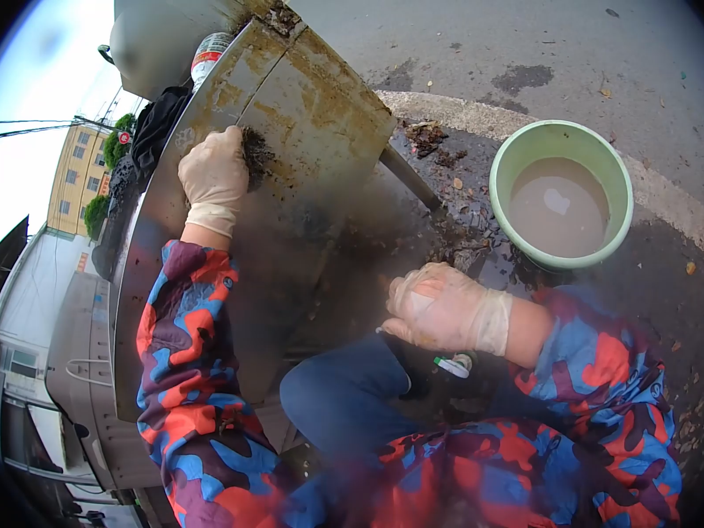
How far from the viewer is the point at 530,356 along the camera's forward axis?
0.19 metres

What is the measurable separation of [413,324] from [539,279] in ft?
2.02

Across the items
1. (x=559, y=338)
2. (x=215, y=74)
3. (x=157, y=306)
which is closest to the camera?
(x=559, y=338)

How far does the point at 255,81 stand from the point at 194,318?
32.6 cm

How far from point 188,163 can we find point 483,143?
91.1cm

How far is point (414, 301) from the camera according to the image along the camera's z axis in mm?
244

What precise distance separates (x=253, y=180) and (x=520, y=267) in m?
0.72

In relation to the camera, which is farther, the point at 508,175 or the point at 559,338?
the point at 508,175

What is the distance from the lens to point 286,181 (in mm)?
418

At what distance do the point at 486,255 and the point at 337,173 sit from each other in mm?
528

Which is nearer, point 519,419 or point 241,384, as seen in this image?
point 519,419

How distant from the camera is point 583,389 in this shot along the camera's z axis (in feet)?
0.51

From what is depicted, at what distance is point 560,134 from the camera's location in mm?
415

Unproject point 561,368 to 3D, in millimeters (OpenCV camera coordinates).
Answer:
(188, 95, 174)

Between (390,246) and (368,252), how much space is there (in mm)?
90

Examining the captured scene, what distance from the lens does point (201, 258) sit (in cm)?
25.2

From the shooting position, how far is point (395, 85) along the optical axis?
1119 mm

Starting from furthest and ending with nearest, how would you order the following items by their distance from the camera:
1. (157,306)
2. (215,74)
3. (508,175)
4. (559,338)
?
(508,175) > (215,74) > (157,306) > (559,338)

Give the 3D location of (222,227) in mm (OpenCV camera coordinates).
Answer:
(-150, -42, 284)

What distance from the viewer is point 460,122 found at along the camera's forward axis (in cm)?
86.8

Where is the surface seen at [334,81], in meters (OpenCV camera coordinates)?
(-0.034, -0.317, 0.388)

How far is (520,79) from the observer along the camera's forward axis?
71.4 centimetres
